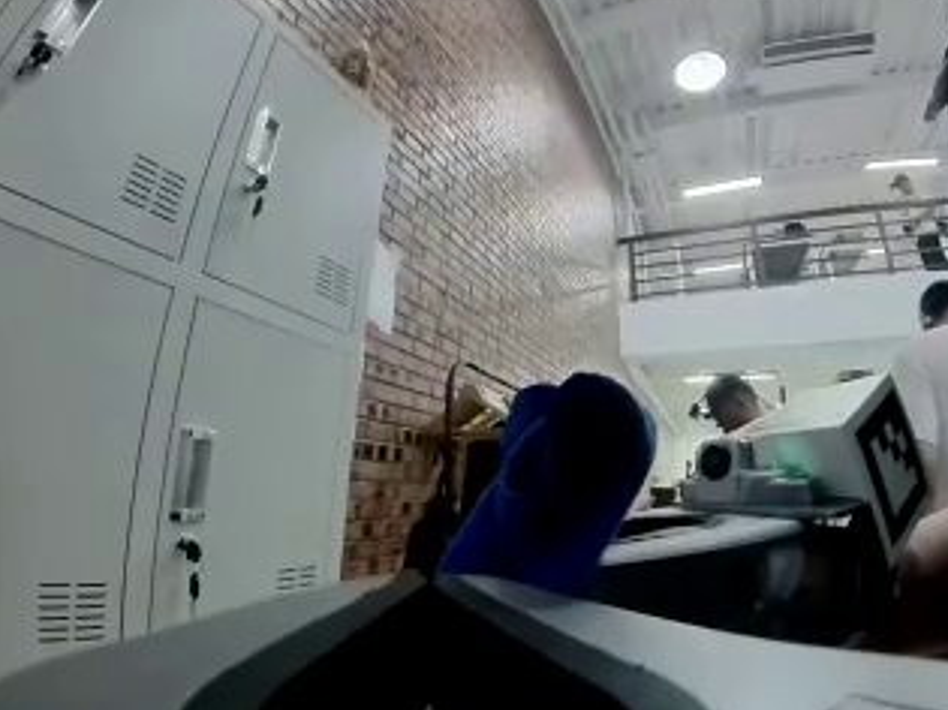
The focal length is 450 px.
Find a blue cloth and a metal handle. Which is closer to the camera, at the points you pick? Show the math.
Blue cloth: pixel (579, 440), depth ≈ 11.1 cm
Metal handle: pixel (197, 440), depth ≈ 47.6 cm
Compare the depths: 11.1 < 47.6
Closer to the camera: blue cloth
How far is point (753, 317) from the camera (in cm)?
397.1
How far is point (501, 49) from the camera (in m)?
2.553
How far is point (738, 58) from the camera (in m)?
3.684
